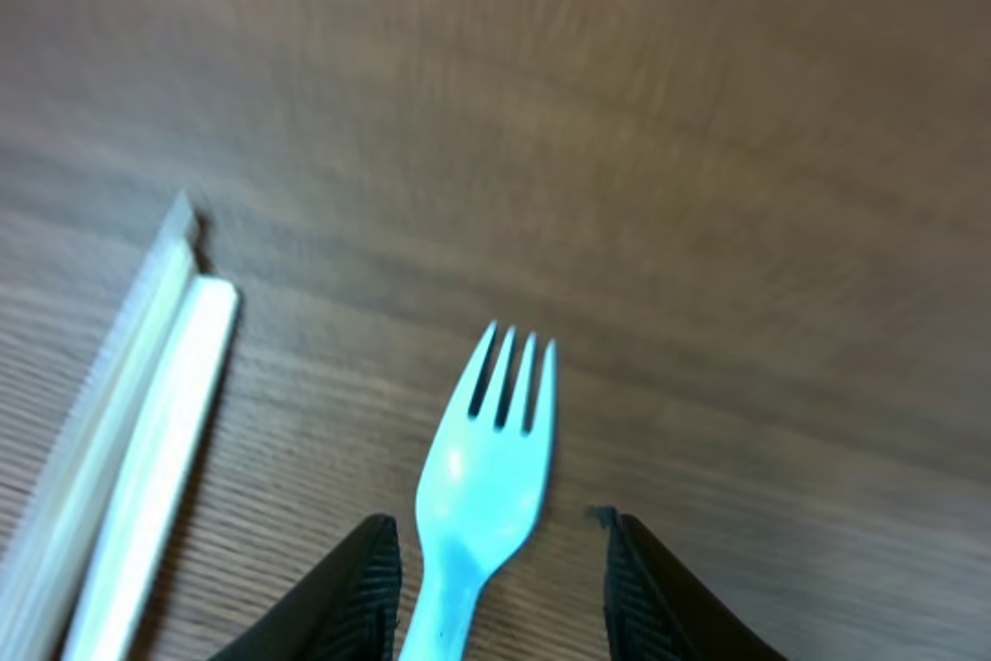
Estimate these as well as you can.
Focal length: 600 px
Prompt: does the white plastic fork fall within 2 centimetres of gripper tips
Response: nope

